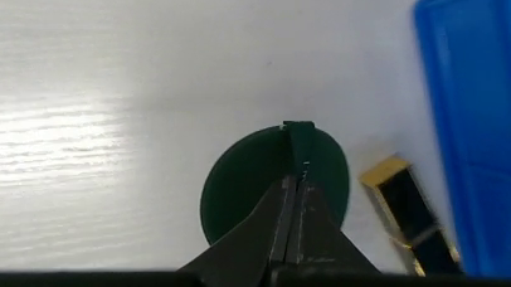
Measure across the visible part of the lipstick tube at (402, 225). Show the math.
True span ≈ 2.5 cm
Edge pixels: (387, 233), (431, 211)
Span in pixels = √((431 - 387)² + (233 - 211)²) = 49 px
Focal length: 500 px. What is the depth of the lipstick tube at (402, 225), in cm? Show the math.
Distance = focal length × true span / span in pixels = 500 × 2.5 / 49 = 25.5 cm
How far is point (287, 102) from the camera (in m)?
0.241
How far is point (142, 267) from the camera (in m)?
0.229
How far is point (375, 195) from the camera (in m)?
0.247
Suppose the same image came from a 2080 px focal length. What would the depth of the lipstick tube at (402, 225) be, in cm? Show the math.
Distance = focal length × true span / span in pixels = 2080 × 2.5 / 49 = 106.1 cm
